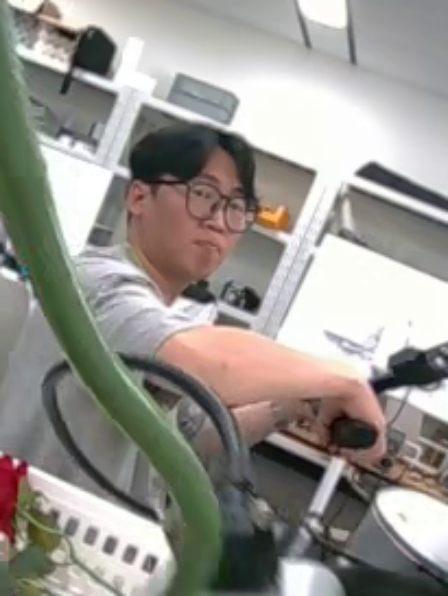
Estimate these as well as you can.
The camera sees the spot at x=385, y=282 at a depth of 337 cm.
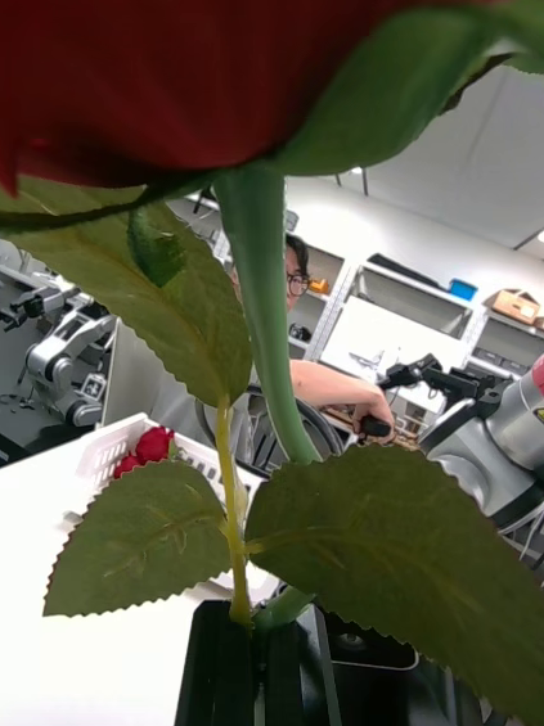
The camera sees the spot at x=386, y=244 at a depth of 567 cm.
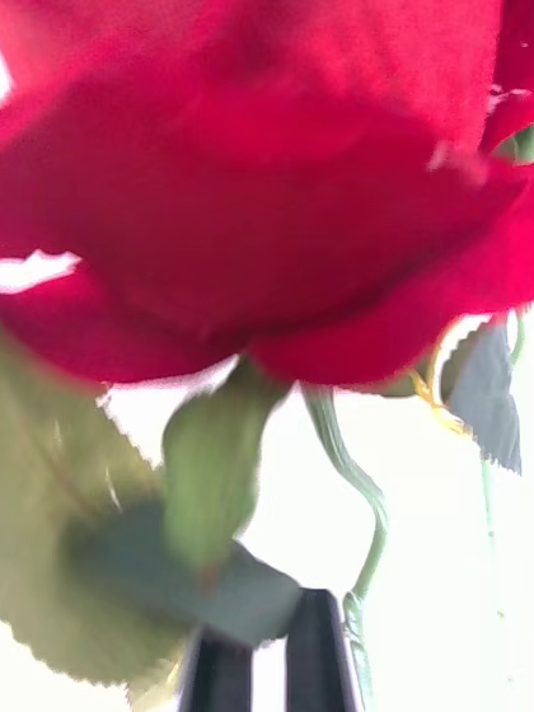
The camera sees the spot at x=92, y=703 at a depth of 14 cm.
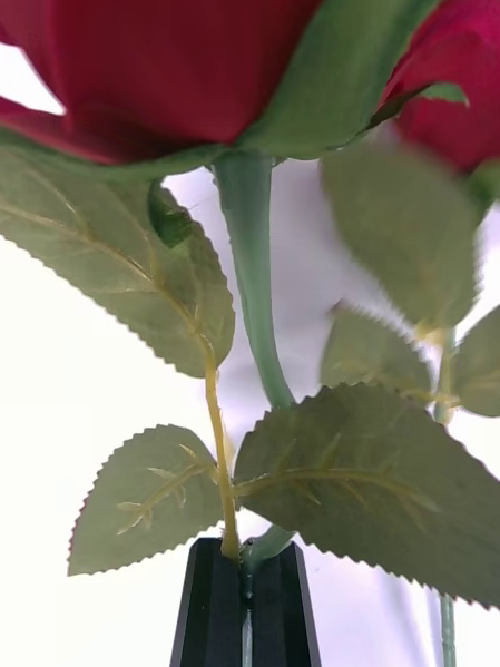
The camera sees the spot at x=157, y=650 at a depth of 17 cm.
